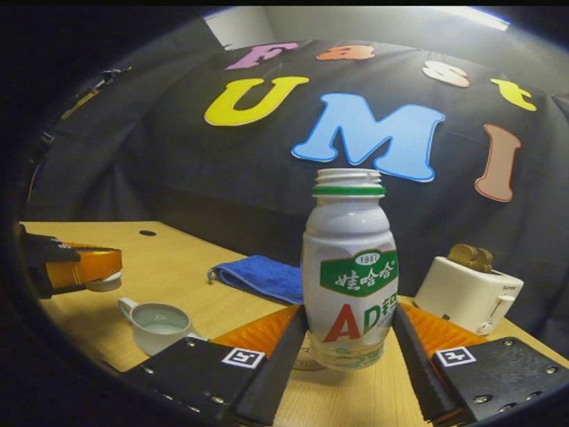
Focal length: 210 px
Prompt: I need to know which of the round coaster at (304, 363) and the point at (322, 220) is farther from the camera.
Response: That's the round coaster at (304, 363).

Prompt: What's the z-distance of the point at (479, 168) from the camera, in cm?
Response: It's roughly 37.9 centimeters from the lens.

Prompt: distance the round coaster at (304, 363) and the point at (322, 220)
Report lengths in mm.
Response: Estimated: 202 millimeters.

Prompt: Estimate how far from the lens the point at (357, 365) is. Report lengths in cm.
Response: I'd say 10.3 centimeters.

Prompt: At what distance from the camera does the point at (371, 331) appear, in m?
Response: 0.099 meters, roughly.

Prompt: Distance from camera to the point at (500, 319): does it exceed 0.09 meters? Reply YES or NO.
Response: YES

